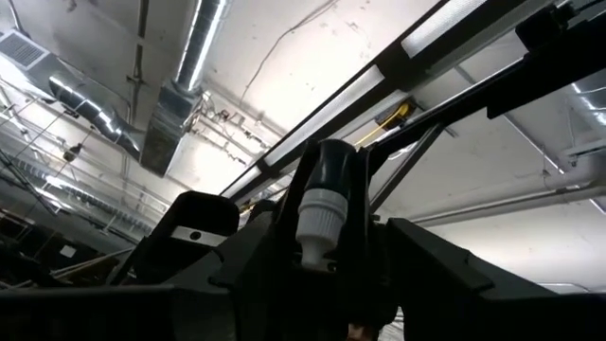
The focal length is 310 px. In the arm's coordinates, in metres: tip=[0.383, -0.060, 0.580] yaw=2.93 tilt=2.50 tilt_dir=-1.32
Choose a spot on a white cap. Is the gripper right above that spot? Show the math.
White cap: pixel (323, 208)
Spot straight below the gripper: (333, 226)
Offset right in the picture ~ -0.003 m
Offset up in the picture ~ -0.013 m, ignoring height (the point only appears above the landing spot because of the viewpoint)
Picture right, in the arm's axes = (cos(yaw), sin(yaw)) = (cos(2.93), sin(2.93)) = (-0.978, 0.210)
Picture up, in the arm's axes = (-sin(yaw), cos(yaw)) = (-0.210, -0.978)
Move = offset right * picture right + offset up * picture up = -0.003 * (-0.978, 0.210) + (-0.013) * (-0.210, -0.978) = (0.006, 0.012) m
New position = tip + move = (0.383, -0.060) + (0.006, 0.012) = (0.389, -0.048) m
Distance to move = sqrt(0.006**2 + 0.012**2) = 0.013 m
Lined up (within 0.02 m)? 0.013 < 0.02, so yes
